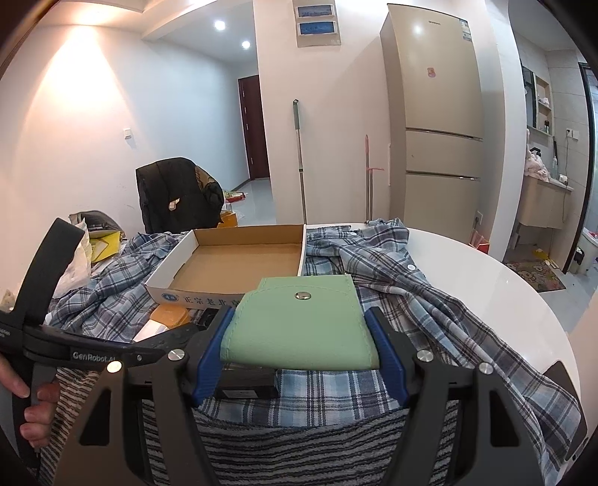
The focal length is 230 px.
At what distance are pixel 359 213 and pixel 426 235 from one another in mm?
1382

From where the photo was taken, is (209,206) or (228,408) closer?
(228,408)

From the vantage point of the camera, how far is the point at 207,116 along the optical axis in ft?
9.23

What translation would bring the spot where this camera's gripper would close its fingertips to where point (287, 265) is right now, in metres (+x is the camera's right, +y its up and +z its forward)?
(-0.019, 0.010, 0.259)

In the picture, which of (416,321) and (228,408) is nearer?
(228,408)

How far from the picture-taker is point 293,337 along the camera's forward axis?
10.0cm

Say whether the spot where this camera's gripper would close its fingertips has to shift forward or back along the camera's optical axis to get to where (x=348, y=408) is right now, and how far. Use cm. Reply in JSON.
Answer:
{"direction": "forward", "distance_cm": 4.4}

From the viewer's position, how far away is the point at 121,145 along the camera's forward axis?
4.726 feet

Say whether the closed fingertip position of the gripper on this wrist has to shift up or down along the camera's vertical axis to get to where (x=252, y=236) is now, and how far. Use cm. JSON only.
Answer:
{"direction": "up", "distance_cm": 6.2}

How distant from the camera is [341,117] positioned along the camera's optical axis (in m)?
1.47

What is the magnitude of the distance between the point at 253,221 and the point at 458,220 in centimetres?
207.2

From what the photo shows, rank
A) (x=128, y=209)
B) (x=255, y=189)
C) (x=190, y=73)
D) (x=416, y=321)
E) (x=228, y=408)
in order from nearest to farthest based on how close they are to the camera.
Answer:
(x=228, y=408), (x=416, y=321), (x=128, y=209), (x=190, y=73), (x=255, y=189)

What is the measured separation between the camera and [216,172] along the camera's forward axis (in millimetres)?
3222

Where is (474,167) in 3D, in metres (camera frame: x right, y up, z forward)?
(1.065, 0.497, 1.013)

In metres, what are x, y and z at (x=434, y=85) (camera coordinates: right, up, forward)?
(0.741, 0.897, 0.842)

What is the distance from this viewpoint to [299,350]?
9.3 centimetres

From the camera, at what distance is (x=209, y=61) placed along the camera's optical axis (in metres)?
2.50

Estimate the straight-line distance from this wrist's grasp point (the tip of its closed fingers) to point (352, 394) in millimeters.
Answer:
130

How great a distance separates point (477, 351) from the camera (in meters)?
0.17

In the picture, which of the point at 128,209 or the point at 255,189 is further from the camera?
the point at 255,189

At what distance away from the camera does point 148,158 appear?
1829 millimetres

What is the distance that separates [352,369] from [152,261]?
488 mm

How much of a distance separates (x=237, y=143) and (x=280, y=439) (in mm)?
4411

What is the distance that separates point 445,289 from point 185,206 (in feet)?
5.13

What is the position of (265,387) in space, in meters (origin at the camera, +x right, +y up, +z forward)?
(-0.029, -0.123, 0.177)

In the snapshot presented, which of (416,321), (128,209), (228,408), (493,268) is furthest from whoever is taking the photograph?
(128,209)

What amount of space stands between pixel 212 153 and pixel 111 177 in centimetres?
190.4
